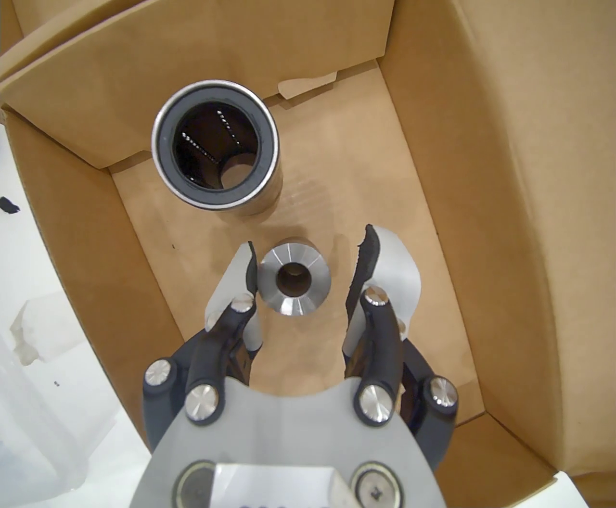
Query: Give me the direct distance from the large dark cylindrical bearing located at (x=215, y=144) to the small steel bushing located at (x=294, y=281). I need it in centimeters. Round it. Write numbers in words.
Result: eight centimetres
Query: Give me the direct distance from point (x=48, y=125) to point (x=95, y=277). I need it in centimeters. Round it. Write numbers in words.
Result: eight centimetres
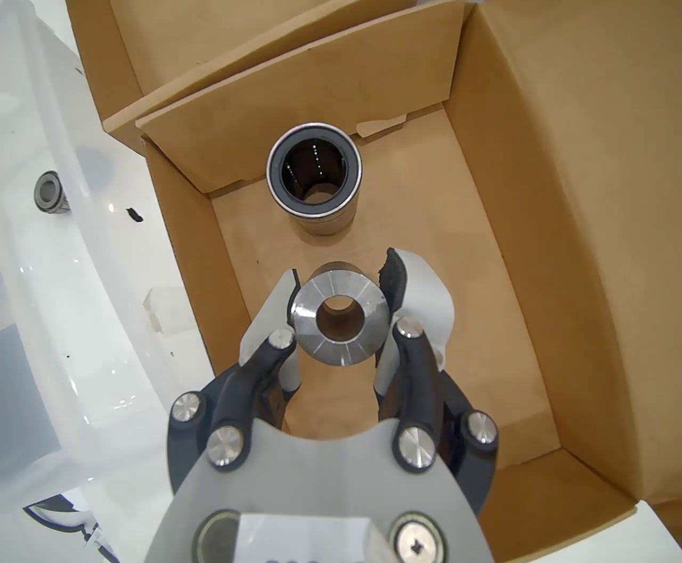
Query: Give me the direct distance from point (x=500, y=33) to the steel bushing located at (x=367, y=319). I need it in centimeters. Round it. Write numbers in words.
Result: sixteen centimetres
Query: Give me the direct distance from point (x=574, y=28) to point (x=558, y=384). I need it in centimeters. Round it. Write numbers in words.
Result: twenty centimetres
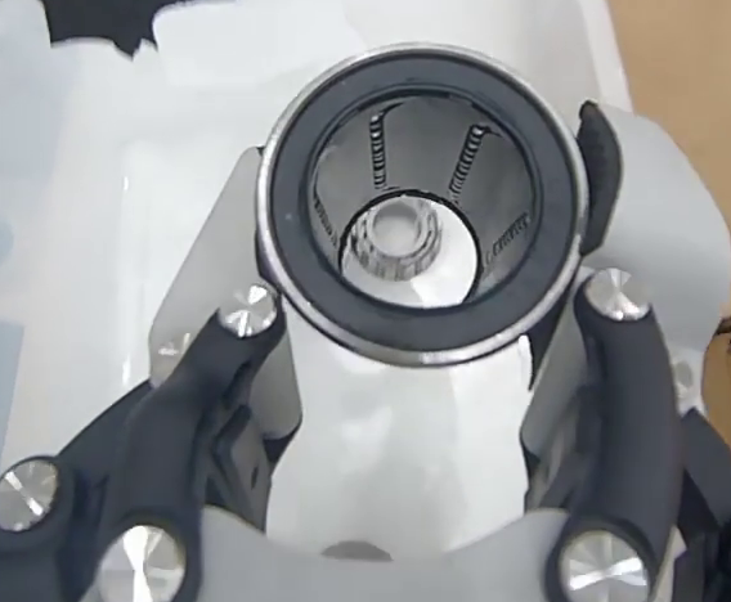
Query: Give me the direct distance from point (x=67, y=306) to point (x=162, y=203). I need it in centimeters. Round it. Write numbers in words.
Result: five centimetres
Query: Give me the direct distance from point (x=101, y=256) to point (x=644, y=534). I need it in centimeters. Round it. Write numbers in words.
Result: twenty-four centimetres
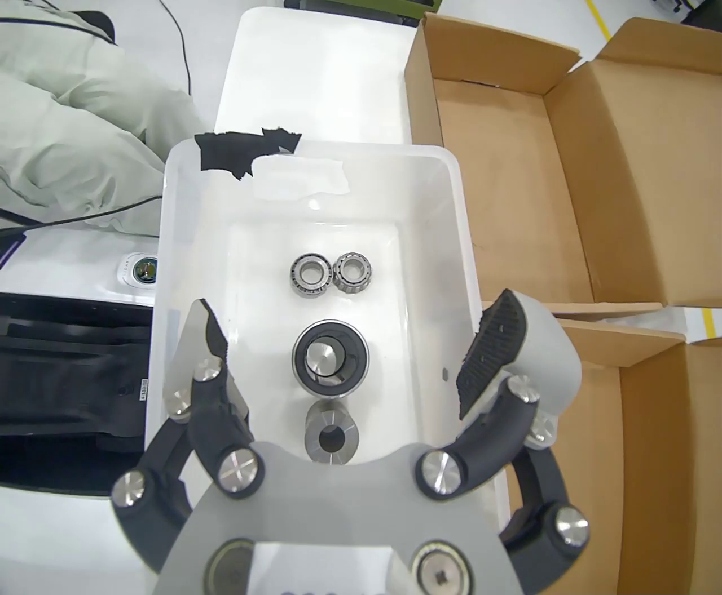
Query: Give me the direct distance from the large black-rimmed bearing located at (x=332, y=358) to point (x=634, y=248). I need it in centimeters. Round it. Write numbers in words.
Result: thirty-two centimetres
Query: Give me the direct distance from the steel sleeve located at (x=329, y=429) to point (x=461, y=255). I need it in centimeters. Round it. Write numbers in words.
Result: fifteen centimetres
